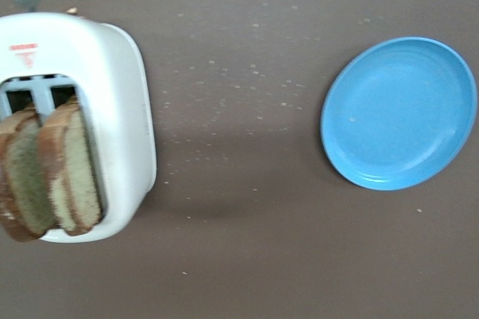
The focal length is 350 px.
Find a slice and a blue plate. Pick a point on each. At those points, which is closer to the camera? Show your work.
Slice: pixel (63, 144), depth ≈ 26.7 cm
Blue plate: pixel (400, 107), depth ≈ 46.3 cm
Depths: 26.7 < 46.3
Closer to the camera: slice
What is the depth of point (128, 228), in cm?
54.3
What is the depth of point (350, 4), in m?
0.426
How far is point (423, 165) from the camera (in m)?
0.483
